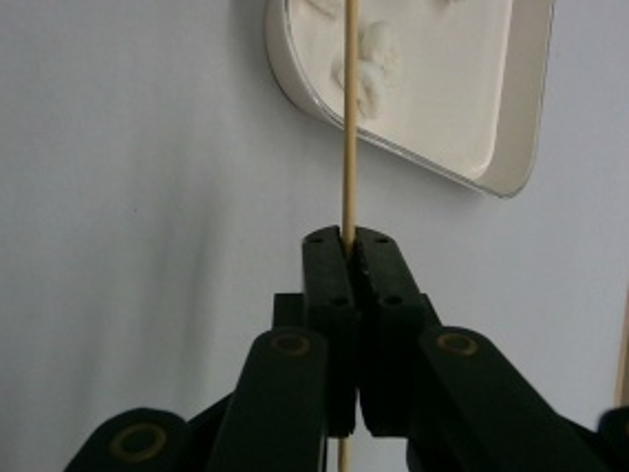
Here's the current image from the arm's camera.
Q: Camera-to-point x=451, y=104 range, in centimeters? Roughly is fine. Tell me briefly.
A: Roughly 20 centimeters.
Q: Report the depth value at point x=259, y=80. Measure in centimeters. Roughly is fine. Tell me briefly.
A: Estimated at 14 centimeters.
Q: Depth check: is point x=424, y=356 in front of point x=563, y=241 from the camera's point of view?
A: Yes.
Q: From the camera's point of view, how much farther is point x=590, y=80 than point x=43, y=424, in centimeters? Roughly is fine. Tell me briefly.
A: 21 centimeters, approximately.
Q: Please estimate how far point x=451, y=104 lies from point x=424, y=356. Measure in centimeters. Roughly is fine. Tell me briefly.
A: I get 16 centimeters.
